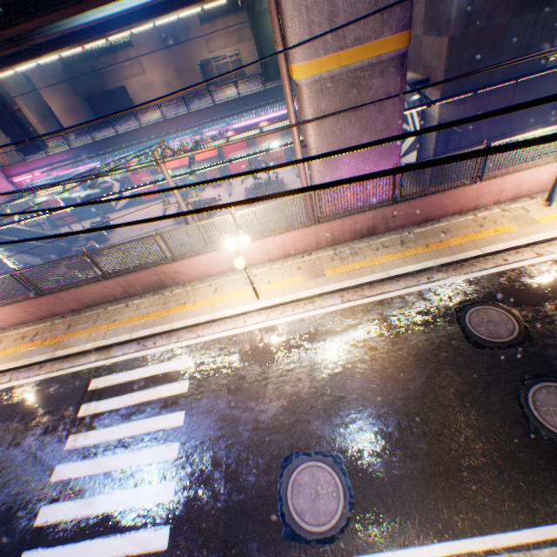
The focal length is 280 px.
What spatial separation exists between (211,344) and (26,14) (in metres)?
12.4

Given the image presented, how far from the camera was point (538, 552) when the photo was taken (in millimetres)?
4137

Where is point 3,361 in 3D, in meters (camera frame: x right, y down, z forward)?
(-9.44, 2.85, 9.55)

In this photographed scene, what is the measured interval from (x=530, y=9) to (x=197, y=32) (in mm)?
38818

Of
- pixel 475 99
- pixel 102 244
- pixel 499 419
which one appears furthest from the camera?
pixel 102 244

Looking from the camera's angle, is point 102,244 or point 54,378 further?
point 102,244

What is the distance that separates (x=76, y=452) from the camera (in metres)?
6.89

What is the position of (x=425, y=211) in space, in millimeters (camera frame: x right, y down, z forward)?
(4838, -2225, 9188)

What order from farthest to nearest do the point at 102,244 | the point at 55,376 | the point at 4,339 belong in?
the point at 102,244 > the point at 4,339 > the point at 55,376

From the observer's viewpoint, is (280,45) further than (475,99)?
No

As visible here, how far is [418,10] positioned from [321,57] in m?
16.0

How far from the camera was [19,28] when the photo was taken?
958 cm

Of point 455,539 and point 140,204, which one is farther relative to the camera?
point 140,204

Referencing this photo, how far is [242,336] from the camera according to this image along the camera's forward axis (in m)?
8.22

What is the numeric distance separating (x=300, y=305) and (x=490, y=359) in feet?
15.6

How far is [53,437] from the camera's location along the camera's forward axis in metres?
7.32

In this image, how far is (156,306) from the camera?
9719 millimetres

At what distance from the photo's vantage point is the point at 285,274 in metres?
9.35

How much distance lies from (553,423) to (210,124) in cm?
2673

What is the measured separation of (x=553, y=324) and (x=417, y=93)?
1588 cm

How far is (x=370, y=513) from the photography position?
4863 millimetres

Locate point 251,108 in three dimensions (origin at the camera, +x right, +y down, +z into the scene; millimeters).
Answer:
(-2532, -16228, 26562)

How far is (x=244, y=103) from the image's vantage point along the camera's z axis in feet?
86.6
